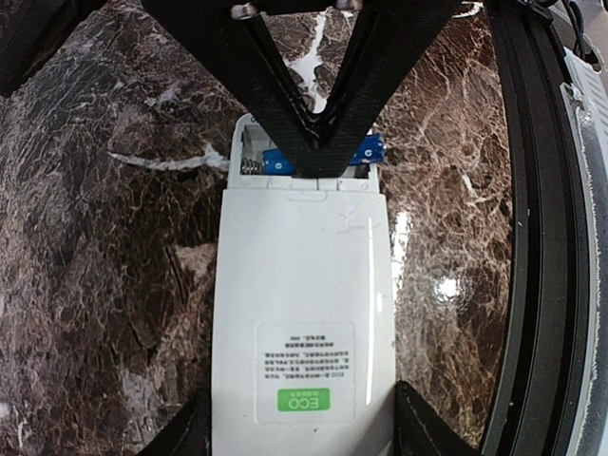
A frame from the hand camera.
how far up or down should you move the gripper, in its own frame, to line up on the blue battery at (372, 151) in inches?
Answer: 2.7 in up.
How much farther forward along the tool axis is the blue battery at (372, 151) than the fingertips in inches?
Answer: About 1.7 in.
How should I move, left or right, to get my gripper in line with the blue battery at (372, 151)?
Answer: Right.
